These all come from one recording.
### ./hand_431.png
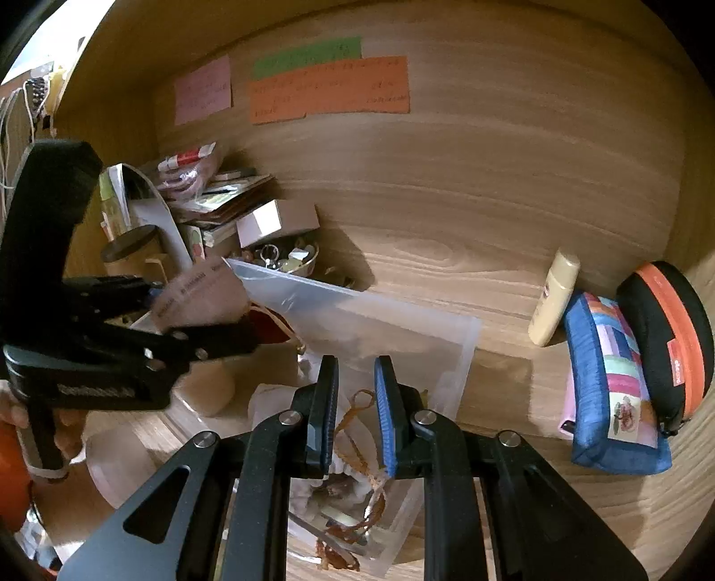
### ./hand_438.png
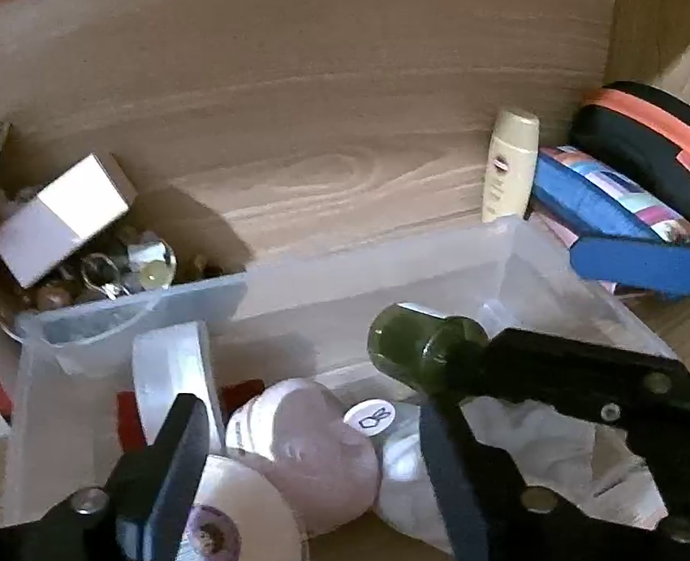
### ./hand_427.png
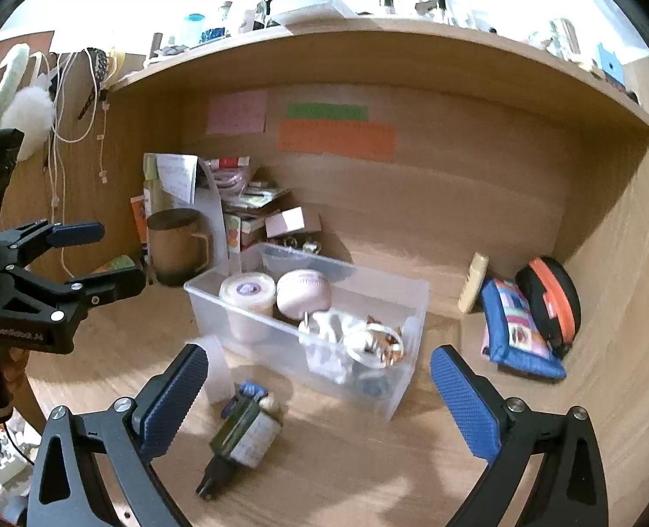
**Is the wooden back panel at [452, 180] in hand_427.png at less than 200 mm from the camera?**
no

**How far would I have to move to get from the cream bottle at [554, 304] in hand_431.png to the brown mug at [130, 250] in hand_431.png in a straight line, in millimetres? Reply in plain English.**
Looks like 464 mm.

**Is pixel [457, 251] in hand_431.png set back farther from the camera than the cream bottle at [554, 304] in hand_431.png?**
yes

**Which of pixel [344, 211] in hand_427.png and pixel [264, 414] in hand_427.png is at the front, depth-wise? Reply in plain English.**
I'd say pixel [264, 414] in hand_427.png.

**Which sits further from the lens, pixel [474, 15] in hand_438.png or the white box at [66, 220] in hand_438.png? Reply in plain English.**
Pixel [474, 15] in hand_438.png is the more distant one.

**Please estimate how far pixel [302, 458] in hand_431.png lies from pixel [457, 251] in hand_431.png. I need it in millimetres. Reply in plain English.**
roughly 270 mm

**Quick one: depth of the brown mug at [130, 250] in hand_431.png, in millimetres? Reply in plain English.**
Around 248 mm.

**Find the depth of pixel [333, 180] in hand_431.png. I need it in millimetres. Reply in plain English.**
Pixel [333, 180] in hand_431.png sits about 299 mm away.

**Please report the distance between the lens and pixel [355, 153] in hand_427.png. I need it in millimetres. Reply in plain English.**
Roughly 417 mm.

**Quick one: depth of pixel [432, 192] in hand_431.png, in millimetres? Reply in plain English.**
261 mm from the camera.

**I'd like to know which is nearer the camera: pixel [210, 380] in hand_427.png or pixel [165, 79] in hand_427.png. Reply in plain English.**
Pixel [210, 380] in hand_427.png is the nearer one.

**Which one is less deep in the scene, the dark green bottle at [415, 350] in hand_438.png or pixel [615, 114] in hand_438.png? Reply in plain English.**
The dark green bottle at [415, 350] in hand_438.png is nearer the lens.

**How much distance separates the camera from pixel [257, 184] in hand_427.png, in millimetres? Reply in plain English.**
Depth: 441 mm.

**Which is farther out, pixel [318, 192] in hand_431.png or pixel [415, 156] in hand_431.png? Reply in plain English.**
That's pixel [318, 192] in hand_431.png.

